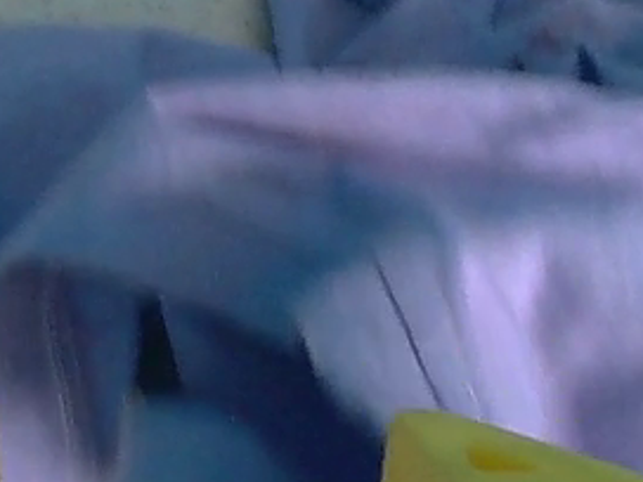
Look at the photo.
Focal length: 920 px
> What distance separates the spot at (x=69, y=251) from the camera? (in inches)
The depth is 6 in.
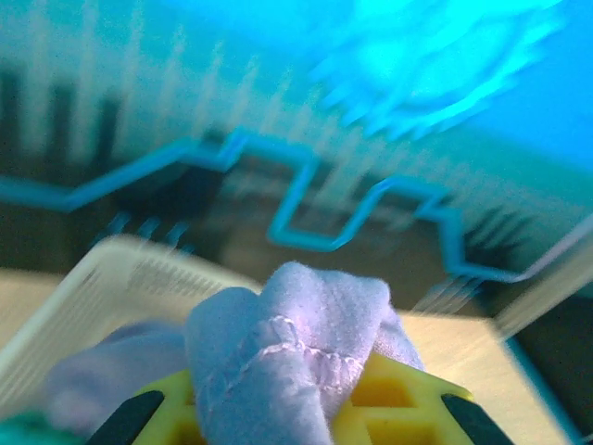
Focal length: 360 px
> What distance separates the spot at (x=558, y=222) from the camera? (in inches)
The depth is 26 in.
